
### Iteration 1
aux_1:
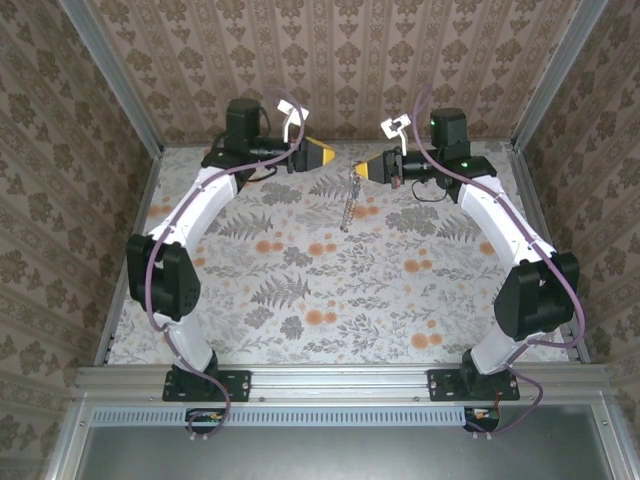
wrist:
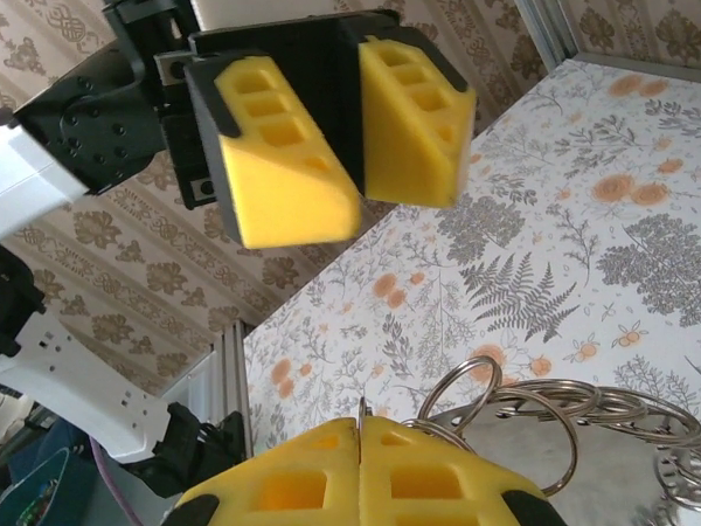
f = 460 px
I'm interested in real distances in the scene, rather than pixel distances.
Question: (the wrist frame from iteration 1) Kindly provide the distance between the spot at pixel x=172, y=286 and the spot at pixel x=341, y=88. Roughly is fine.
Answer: 71 cm

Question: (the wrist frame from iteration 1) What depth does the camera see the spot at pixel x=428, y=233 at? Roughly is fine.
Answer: 66 cm


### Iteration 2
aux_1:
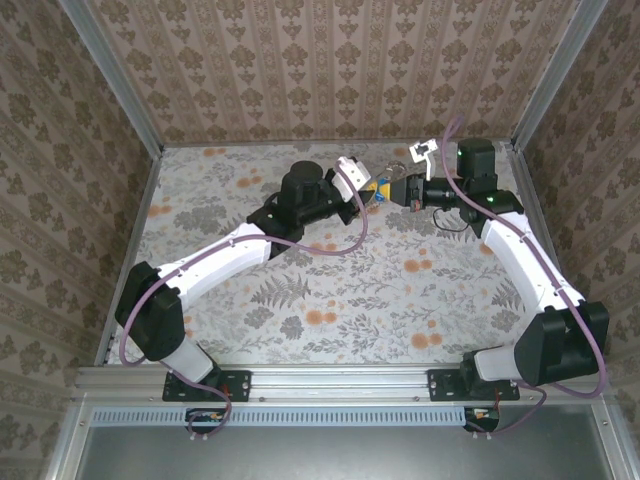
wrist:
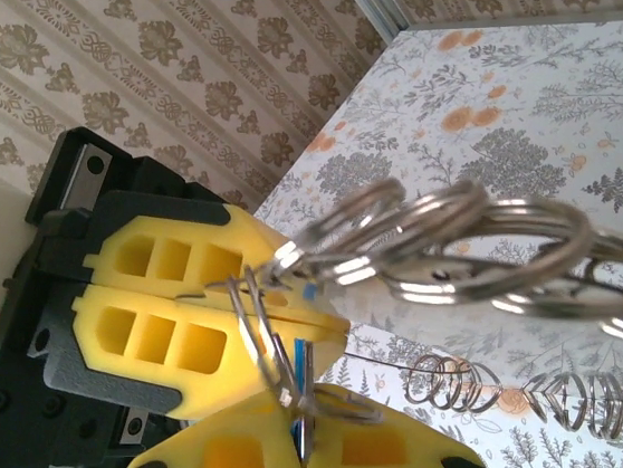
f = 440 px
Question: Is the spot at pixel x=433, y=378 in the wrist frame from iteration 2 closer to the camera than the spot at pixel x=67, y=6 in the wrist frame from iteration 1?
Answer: yep

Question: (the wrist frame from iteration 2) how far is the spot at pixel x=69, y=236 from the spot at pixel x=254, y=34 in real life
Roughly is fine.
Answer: 72 cm

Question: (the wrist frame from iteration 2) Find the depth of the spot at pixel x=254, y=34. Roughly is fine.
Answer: 75 cm

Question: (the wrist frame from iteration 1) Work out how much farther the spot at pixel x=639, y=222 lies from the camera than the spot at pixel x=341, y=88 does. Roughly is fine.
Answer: 28 cm

